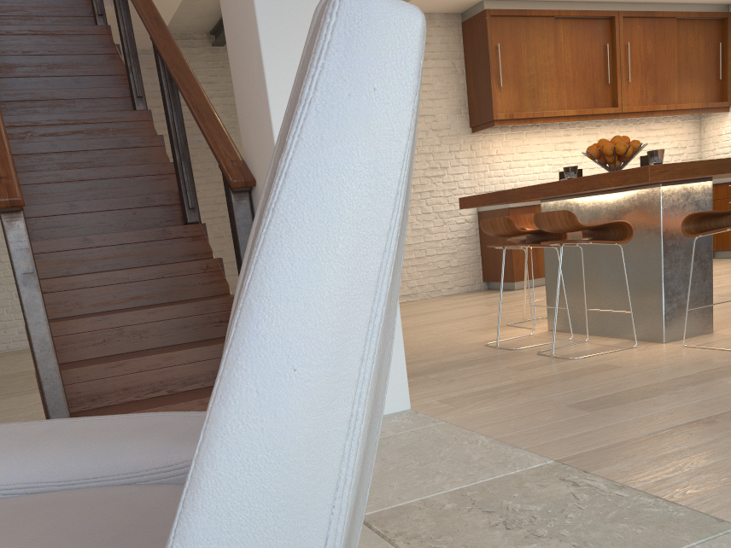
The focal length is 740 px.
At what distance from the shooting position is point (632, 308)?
4229 mm

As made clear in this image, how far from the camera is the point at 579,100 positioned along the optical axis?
27.6 ft

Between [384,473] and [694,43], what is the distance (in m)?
8.30

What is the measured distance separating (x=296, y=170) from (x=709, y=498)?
1.64 m

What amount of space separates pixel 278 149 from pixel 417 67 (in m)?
0.15

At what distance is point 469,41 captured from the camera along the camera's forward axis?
8.17 metres

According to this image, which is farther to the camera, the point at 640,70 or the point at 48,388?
the point at 640,70

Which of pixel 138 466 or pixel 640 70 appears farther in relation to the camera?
pixel 640 70

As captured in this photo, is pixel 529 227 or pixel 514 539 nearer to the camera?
pixel 514 539

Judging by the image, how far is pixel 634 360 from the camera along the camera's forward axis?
3.68 metres

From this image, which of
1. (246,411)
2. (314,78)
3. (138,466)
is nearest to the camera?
(246,411)

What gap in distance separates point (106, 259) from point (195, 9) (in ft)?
15.3

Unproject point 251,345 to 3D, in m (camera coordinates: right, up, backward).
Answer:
(-0.10, -0.06, -0.65)

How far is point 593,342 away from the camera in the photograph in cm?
431

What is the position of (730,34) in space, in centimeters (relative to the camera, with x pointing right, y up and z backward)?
(422, 271, -919)

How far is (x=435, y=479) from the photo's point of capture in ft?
7.39

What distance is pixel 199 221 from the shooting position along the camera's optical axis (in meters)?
4.15

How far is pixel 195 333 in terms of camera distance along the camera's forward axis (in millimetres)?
3696

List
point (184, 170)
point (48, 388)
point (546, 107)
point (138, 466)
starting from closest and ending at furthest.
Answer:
point (138, 466), point (48, 388), point (184, 170), point (546, 107)

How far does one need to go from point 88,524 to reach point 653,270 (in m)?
3.65

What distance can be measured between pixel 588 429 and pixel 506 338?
2265mm

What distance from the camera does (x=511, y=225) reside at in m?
4.37

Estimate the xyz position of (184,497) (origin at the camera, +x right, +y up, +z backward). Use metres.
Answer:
(-0.16, -0.19, -0.63)
